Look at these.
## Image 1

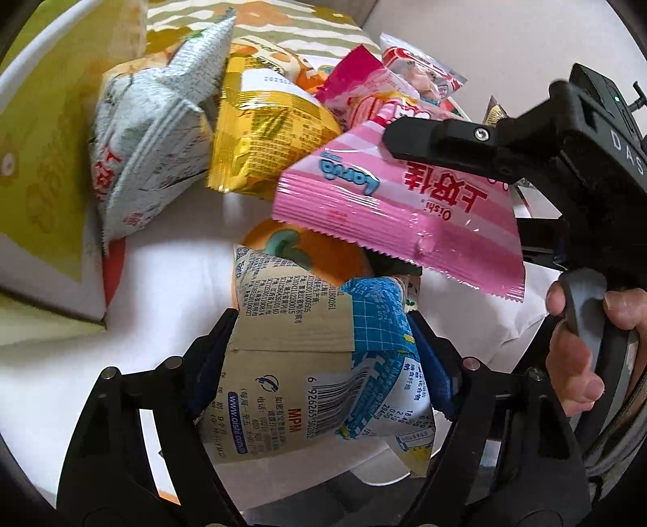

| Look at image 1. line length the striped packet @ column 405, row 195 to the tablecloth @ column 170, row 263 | 12.5 cm |
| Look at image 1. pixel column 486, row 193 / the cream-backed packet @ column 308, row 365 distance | 9.8 cm |
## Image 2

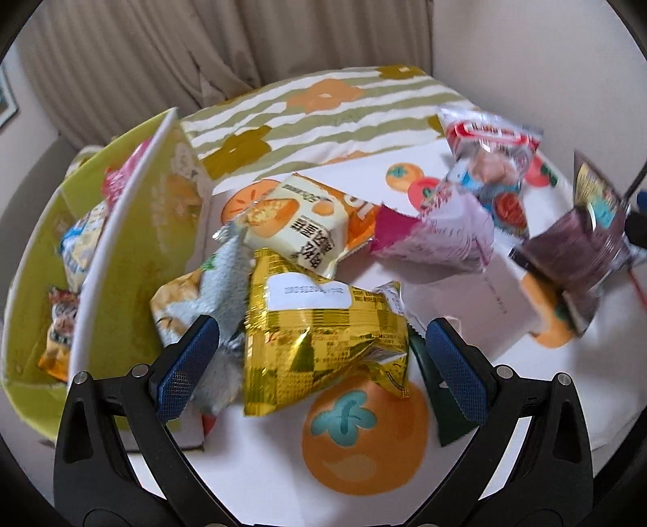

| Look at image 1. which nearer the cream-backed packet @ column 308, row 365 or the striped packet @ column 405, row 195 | the cream-backed packet |
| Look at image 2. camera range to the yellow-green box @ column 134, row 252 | 12.1 cm |
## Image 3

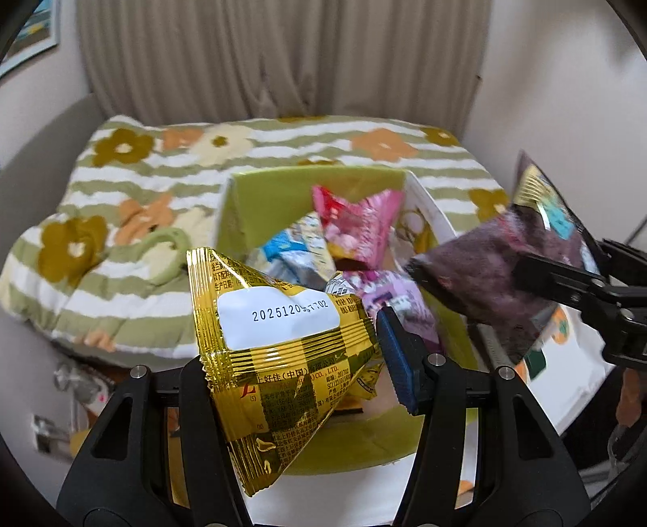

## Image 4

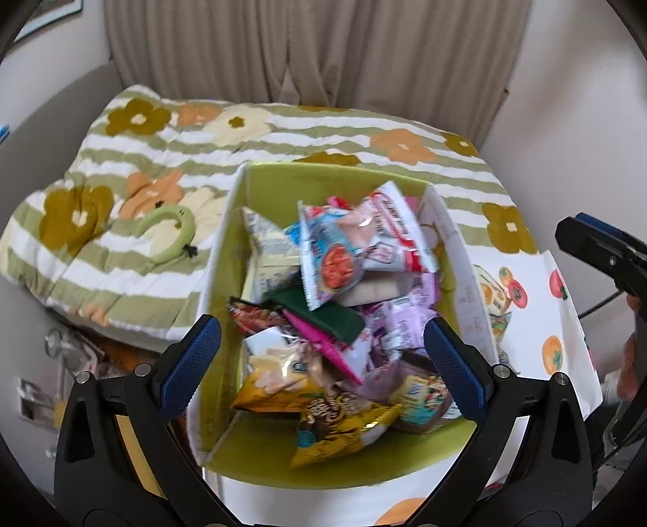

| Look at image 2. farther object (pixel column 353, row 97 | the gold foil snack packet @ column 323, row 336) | pixel column 353, row 97 |
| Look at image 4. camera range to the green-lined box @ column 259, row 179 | 28.3 cm |
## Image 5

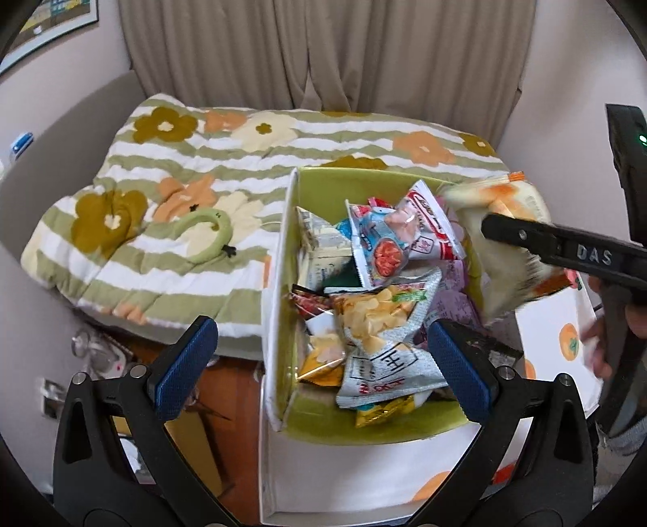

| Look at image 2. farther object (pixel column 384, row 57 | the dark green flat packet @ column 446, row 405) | pixel column 384, row 57 |
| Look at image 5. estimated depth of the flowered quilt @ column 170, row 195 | 68.9 cm |
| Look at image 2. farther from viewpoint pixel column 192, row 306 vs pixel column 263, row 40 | pixel column 263, row 40 |
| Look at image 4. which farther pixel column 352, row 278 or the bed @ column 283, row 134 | the bed @ column 283, row 134 |
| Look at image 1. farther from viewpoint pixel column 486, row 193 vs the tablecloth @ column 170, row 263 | the tablecloth @ column 170, row 263 |
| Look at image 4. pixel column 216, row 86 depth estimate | 103.4 cm |
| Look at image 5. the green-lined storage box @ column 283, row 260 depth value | 23.5 cm |
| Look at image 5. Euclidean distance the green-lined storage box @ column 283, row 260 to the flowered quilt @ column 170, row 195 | 67.4 cm |
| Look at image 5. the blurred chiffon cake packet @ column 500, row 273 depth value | 15.5 cm |
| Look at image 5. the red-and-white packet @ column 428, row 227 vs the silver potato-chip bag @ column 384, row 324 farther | the red-and-white packet |
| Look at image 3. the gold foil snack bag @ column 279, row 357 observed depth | 7.1 cm |
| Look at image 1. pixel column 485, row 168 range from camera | 7.1 cm |
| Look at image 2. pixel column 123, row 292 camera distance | 10.5 cm |
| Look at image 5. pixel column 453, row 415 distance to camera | 16.2 cm |
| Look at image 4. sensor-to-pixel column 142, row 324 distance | 41.3 cm |
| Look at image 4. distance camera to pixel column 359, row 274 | 22.1 cm |
